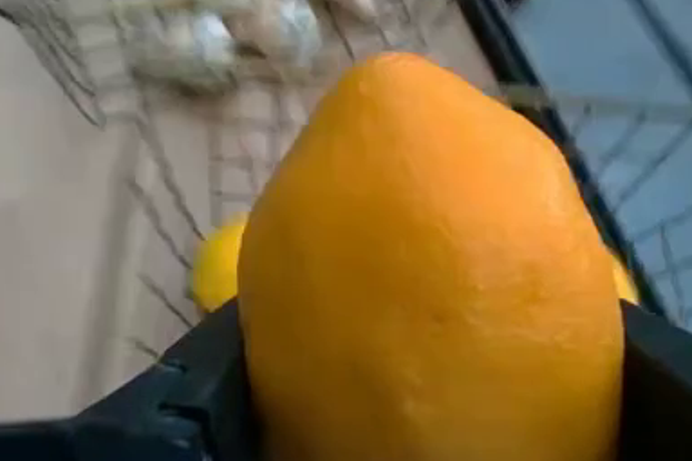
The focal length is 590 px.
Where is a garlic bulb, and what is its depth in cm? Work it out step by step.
Position in the image: (179, 53)
Endpoints: (127, 52), (235, 52)
Size in the image = 235 - 127 = 108 px
Real size ≈ 7.0 cm
Distance = focal length · real size / size in the image = 590 · 7.0 / 108 = 38.2 cm
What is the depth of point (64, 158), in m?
0.335
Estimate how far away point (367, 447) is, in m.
0.067
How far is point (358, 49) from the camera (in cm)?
41.2
